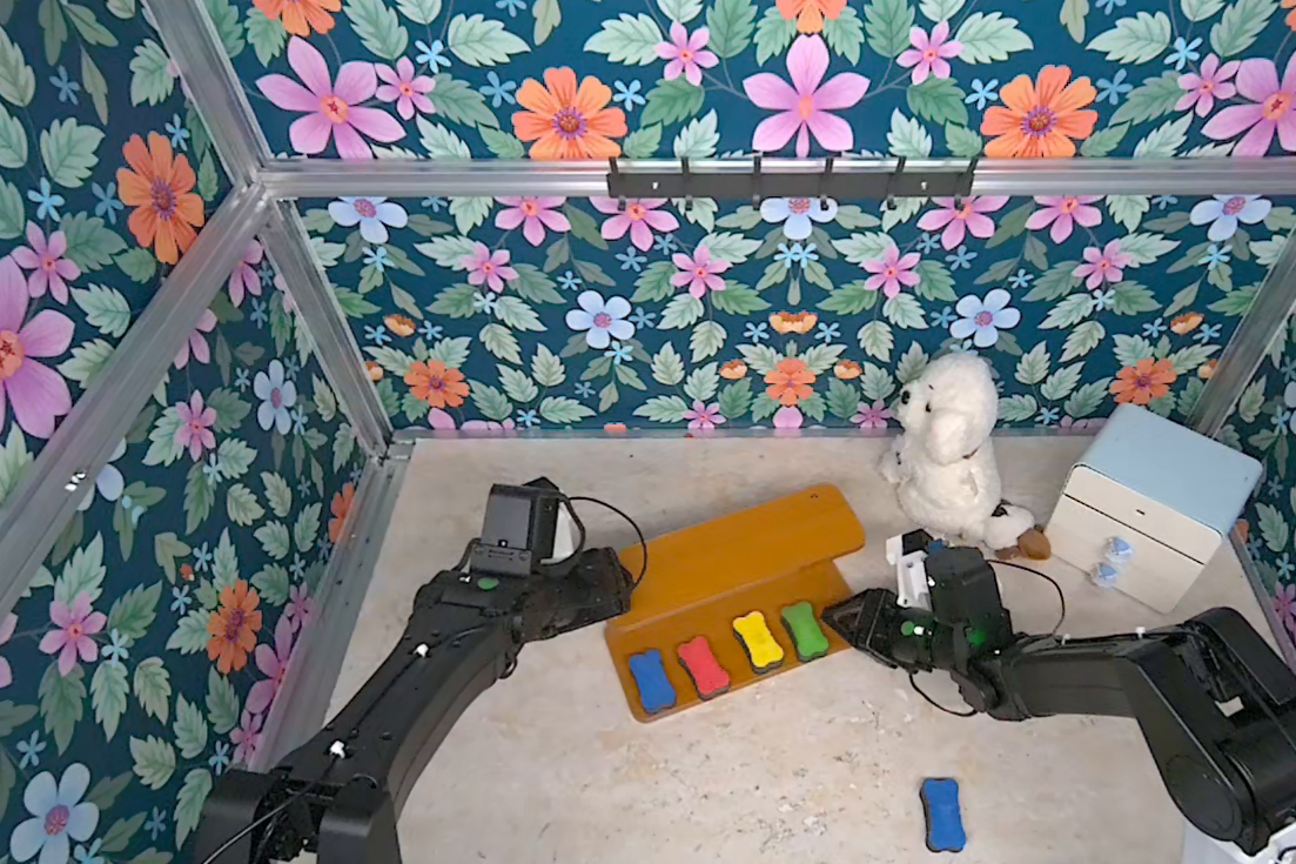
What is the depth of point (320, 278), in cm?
106.7
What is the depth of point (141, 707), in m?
0.814
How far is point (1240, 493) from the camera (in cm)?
95.9
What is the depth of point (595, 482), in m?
1.190
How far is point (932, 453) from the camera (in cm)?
99.5
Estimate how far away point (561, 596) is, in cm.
75.3
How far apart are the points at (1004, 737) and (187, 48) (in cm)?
108.4
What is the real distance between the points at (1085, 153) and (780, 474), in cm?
53.2
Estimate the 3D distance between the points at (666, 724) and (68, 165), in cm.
75.1
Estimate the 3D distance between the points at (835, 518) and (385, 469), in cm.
66.9
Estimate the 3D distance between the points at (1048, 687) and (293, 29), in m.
0.941
